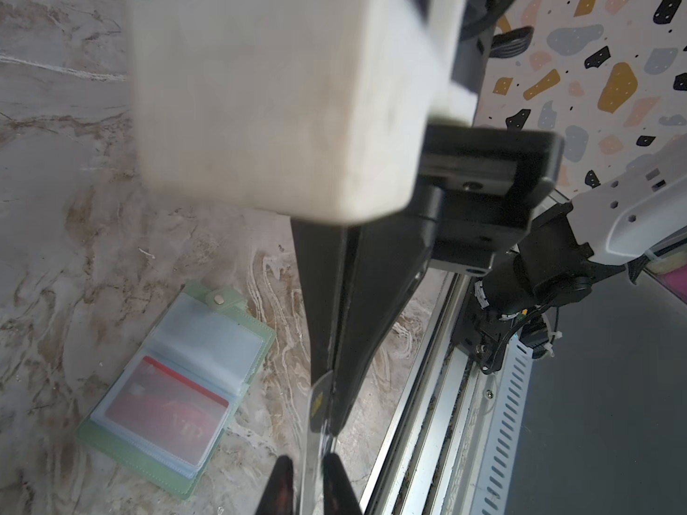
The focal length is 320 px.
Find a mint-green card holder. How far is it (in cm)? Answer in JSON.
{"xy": [248, 341], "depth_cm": 32.0}
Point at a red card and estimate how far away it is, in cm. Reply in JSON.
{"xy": [167, 414], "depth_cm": 27.1}
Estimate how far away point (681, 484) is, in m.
0.431
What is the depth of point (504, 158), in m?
0.091
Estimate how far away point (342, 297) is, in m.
0.107
